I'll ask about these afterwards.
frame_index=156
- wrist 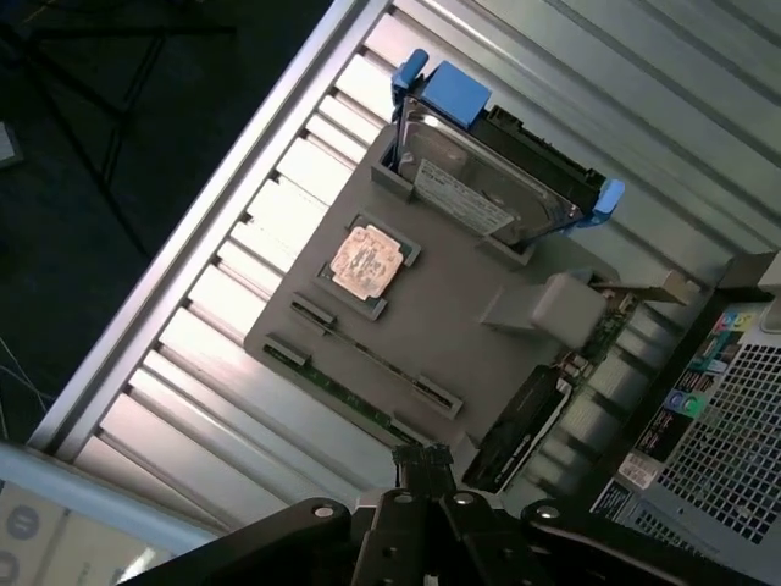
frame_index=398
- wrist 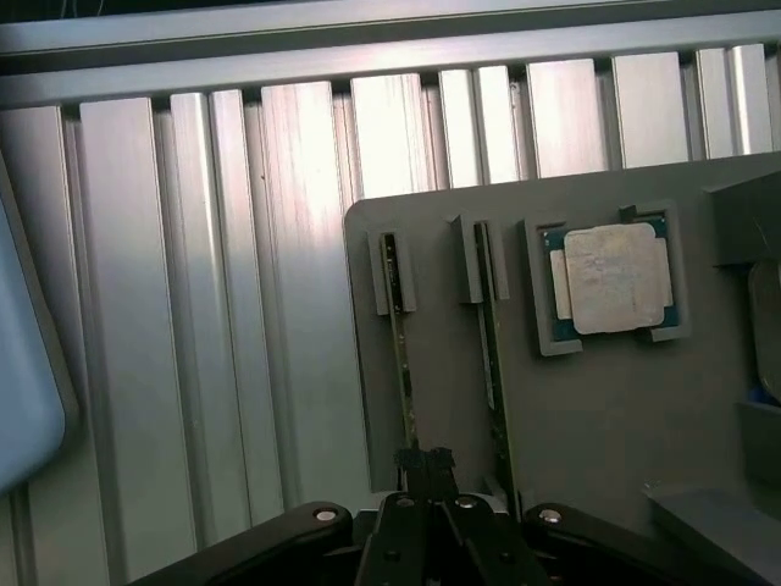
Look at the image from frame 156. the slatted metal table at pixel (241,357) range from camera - 0.371 m
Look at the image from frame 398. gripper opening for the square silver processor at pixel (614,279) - 0.042 m
